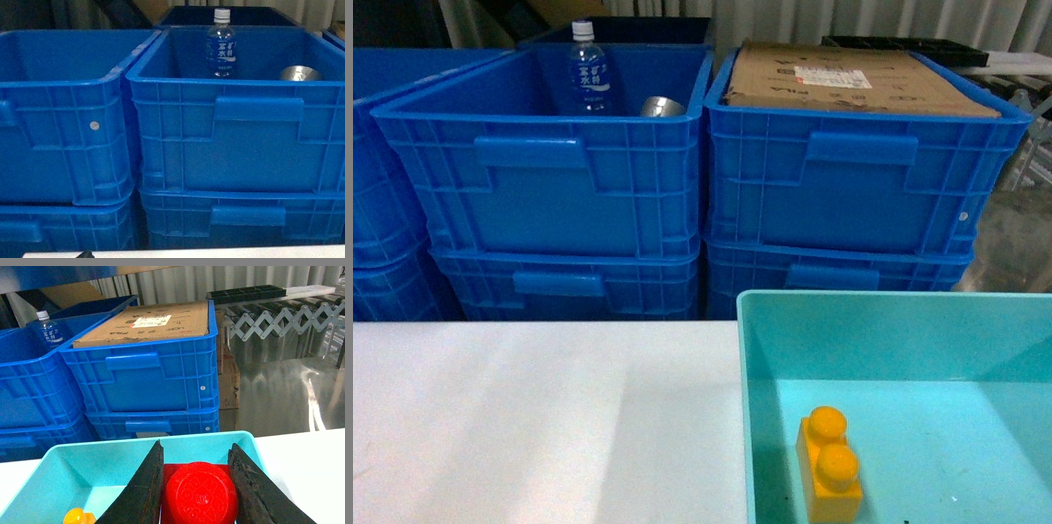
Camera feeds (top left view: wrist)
To line the gripper up with the stacked blue crates near [256, 125], it needs to move 4.8 cm right.
To be level with the stacked blue crates near [256, 125], the gripper must still advance 32.6 cm.
